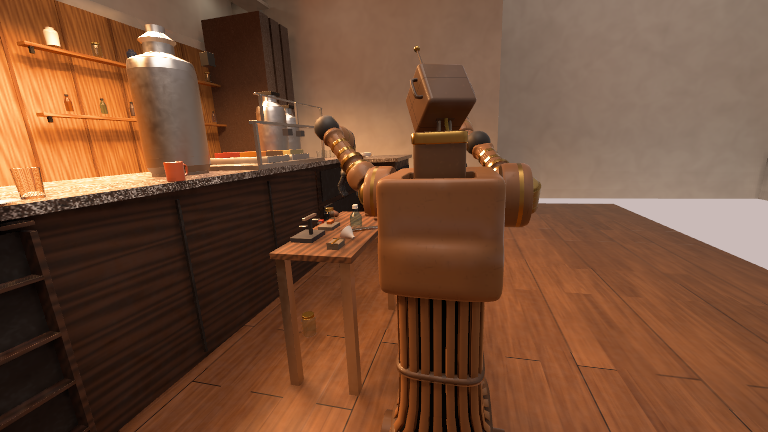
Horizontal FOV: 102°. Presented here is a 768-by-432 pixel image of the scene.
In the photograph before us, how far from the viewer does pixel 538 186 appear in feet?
3.09

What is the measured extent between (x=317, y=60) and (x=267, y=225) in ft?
15.03

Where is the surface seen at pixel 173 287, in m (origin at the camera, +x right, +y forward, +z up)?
(-1.100, 1.641, -0.374)

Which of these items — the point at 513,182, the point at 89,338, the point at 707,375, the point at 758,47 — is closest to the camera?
the point at 513,182

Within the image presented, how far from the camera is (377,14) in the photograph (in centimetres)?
544.3

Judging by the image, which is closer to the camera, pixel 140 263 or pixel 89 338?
pixel 89 338

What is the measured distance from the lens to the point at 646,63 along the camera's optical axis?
17.670ft

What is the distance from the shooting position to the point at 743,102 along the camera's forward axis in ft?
17.02

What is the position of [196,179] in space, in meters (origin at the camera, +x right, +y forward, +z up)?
(-1.014, 1.698, 0.197)

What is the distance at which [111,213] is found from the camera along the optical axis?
4.419 ft

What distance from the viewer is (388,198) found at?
81.3cm

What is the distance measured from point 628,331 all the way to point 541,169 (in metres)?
4.80

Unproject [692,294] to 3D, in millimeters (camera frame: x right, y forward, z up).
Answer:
(2301, 2342, -586)

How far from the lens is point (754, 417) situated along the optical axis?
1.32 metres

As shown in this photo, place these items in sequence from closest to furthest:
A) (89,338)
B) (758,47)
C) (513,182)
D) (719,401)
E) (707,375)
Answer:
1. (513,182)
2. (89,338)
3. (719,401)
4. (707,375)
5. (758,47)

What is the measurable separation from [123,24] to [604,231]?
6.72 m

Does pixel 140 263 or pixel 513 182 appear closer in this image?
pixel 513 182

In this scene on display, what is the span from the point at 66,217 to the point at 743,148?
27.783 ft

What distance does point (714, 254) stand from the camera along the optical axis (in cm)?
307.9

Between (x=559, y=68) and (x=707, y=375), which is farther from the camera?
(x=559, y=68)

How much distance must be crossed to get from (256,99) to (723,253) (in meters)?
6.33

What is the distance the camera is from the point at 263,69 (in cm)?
510.8

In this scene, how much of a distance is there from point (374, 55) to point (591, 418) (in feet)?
18.91
